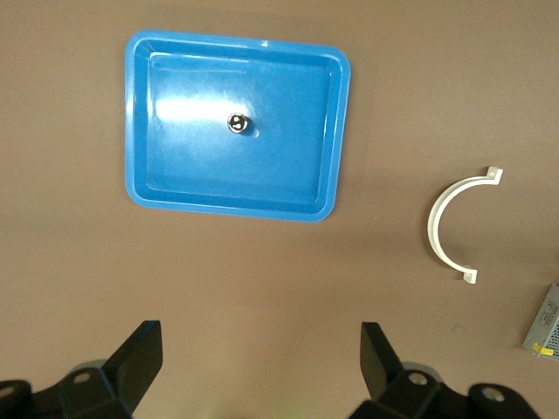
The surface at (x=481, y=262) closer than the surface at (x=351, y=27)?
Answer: No
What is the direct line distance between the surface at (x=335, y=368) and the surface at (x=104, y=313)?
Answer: Close to 17.3 inches.
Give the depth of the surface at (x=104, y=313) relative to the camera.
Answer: The camera is 24.0 inches from the surface at (x=104, y=313).
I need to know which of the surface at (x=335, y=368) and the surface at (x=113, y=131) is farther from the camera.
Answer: The surface at (x=335, y=368), by depth.
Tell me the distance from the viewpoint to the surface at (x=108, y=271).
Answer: It's 23.4 inches away.
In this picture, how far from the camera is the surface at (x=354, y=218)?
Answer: 22.6 inches from the camera.
